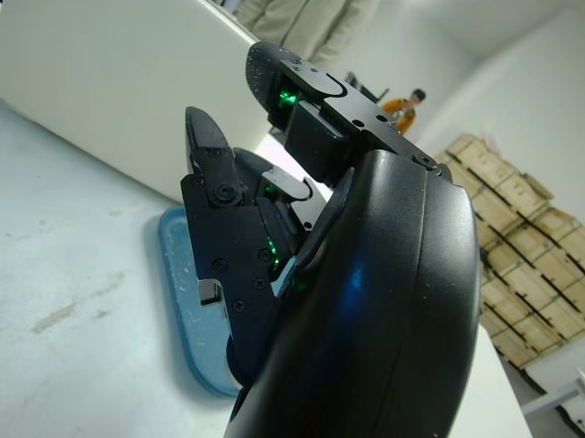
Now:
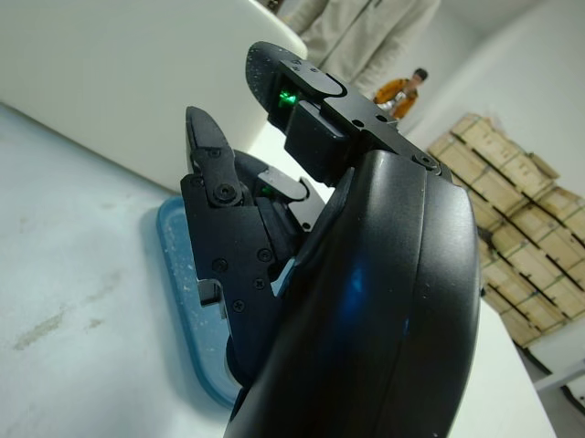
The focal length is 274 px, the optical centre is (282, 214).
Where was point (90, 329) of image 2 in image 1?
[98, 319]
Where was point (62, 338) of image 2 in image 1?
[73, 326]
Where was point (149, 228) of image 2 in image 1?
[152, 233]
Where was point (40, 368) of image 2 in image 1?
[53, 350]
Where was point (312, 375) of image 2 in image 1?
on the gripper
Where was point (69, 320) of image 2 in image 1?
[80, 311]
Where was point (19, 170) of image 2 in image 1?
[39, 178]
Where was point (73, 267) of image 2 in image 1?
[84, 265]
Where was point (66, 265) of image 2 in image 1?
[78, 262]
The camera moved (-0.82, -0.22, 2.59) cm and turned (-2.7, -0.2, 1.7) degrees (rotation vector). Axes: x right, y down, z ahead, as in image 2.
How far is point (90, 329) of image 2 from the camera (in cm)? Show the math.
In image 1: (98, 319)
Lens distortion: small
With the camera's turn undone = (98, 319) rotated by (2.7, 0.2, -1.7) degrees = (105, 309)
Shift in y = 309 − 329 = -20 px
Pixels from centre = 309 − 214 = 95 px
Depth = (focal length × move down − pixels from centre × move ahead) ÷ shift = (274 × (-0.22) − 95 × 2.59) ÷ (-20) = (-60.28 − 246.05) ÷ (-20) = -306.33 ÷ (-20) = 15.3 cm
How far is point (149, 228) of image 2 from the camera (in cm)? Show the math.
In image 1: (152, 233)
Lens distortion: small
With the camera's turn undone = (152, 233) rotated by (2.7, 0.2, -1.7) degrees = (154, 224)
Shift in x = 154 − 149 = 5 px, too small to triangulate
Depth by eye ≈ 22.6 cm
